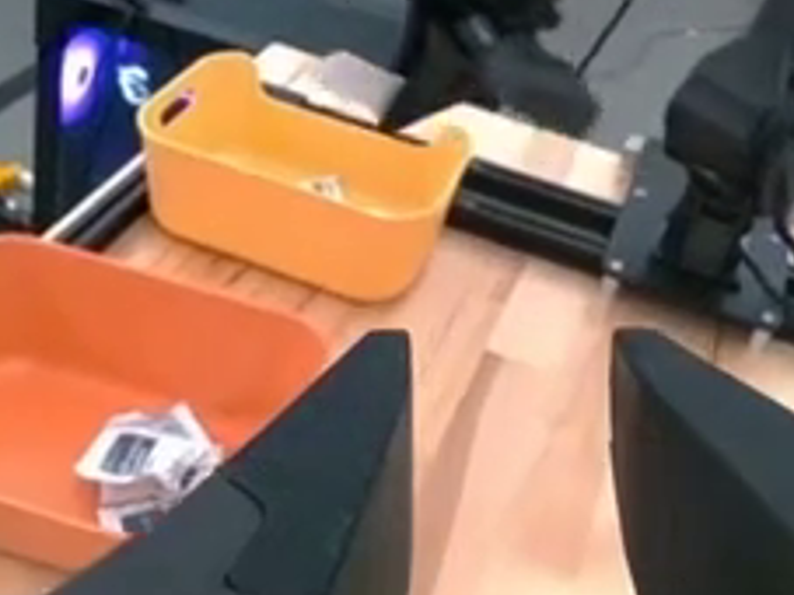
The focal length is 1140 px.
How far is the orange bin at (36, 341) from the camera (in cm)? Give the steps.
Actual size ≈ 15.2 cm
Opposite edges: (25, 554), (113, 263)
Apparent size = √((113 - 25)² + (554 - 263)²) = 304 px
Depth = focal length · actual size / apparent size = 1140 · 15.2 / 304 = 57.0 cm
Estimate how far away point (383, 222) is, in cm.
67.7
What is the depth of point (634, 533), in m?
0.10
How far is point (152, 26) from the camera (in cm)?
139.1
